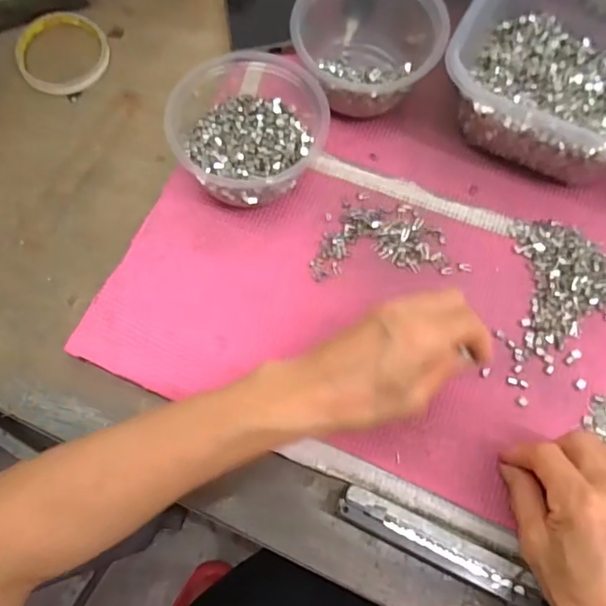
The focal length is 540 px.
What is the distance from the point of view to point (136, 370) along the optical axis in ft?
1.247

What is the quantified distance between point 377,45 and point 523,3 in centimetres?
11.8

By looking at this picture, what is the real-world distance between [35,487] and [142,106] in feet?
1.118

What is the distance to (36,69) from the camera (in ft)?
1.611

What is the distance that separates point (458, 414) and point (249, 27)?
1.740 feet

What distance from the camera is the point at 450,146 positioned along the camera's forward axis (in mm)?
467

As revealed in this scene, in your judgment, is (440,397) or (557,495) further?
(440,397)

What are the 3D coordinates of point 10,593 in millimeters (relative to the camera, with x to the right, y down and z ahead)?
(-154, 153, 262)

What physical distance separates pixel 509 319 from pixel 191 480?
258 mm

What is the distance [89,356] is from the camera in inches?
14.86

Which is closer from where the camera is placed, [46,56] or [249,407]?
[249,407]

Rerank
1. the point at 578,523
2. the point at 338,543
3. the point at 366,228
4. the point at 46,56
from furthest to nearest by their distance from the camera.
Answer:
the point at 46,56, the point at 366,228, the point at 338,543, the point at 578,523

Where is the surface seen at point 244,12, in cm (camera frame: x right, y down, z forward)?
(-7.1, -34.1, 66.6)

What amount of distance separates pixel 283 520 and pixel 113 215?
0.895ft

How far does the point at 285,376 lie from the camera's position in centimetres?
30.9

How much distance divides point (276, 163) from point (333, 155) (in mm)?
64

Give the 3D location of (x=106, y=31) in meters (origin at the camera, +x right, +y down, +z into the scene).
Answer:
(-0.184, -0.252, 0.514)

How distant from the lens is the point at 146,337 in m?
0.389

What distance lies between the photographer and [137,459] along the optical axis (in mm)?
281

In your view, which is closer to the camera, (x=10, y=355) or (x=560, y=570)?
(x=560, y=570)

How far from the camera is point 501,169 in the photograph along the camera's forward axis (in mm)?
458

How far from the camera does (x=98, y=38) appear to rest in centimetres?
50.8

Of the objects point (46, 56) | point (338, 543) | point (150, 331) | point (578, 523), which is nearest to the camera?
point (578, 523)
